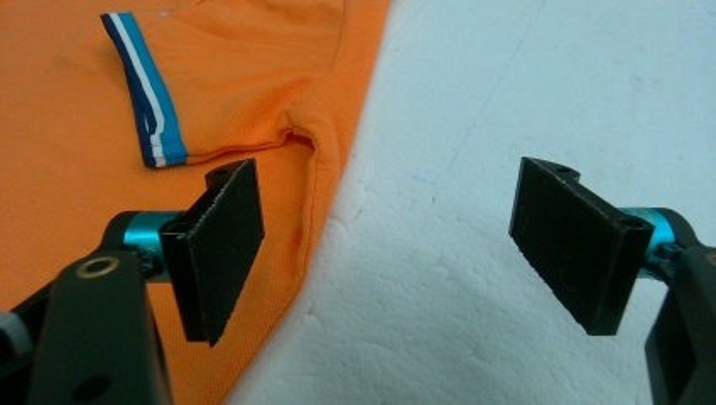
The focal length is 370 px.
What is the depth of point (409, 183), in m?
0.153
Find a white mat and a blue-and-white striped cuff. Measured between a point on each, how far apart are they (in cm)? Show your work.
White mat: at (522, 108), depth: about 17.7 cm
Blue-and-white striped cuff: at (144, 102), depth: about 18.3 cm
Difference in the image plane: about 18.7 cm
Depth difference = 18.3 - 17.7 = 0.6 cm
Distance = sqrt(difference in the image plane^2 + depth difference^2) = sqrt(18.7^2 + 0.6^2) = 18.7 cm
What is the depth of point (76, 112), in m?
0.195
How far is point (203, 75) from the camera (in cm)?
20.5
